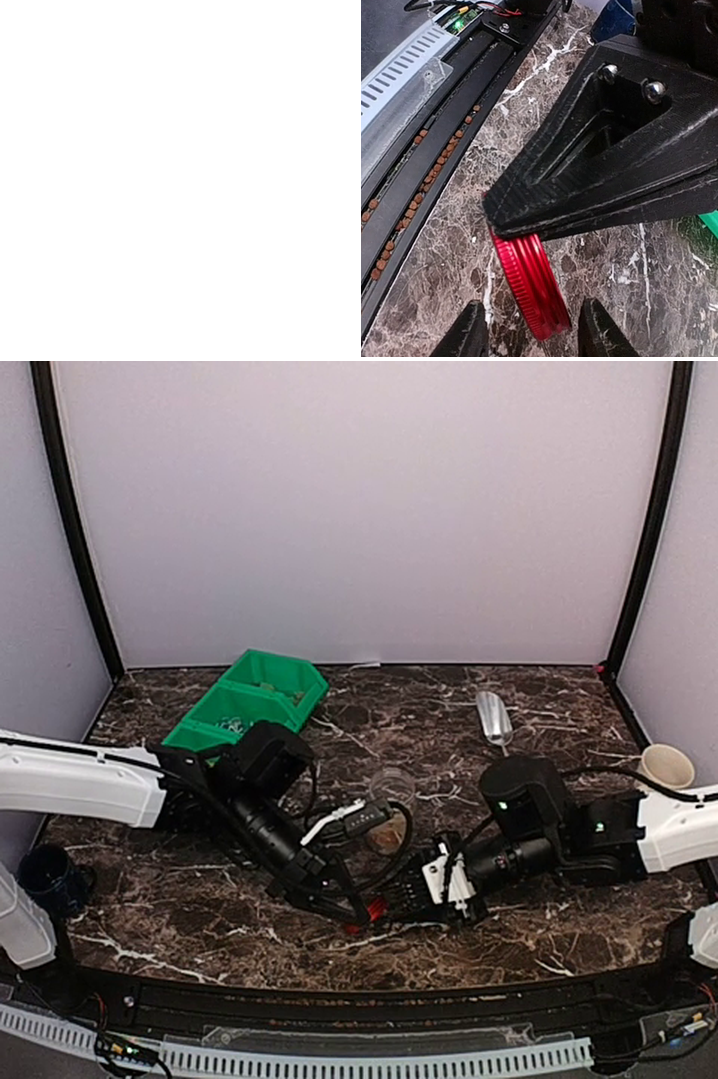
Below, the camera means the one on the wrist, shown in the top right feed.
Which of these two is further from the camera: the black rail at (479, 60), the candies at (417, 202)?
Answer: The black rail.
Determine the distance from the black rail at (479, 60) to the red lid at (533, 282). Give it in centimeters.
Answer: Roughly 31.8 centimeters.
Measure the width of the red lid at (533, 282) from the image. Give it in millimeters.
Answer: Roughly 13 millimeters.
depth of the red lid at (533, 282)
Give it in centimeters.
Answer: Roughly 8.3 centimeters.
